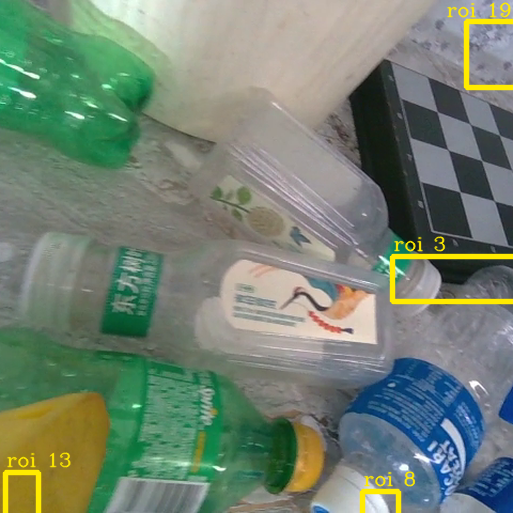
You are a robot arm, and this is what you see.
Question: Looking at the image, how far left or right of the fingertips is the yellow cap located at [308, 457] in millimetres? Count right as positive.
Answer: -2

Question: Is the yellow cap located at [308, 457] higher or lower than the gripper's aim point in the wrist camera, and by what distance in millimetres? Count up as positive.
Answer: -91

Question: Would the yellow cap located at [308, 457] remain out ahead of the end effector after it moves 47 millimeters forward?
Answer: Yep

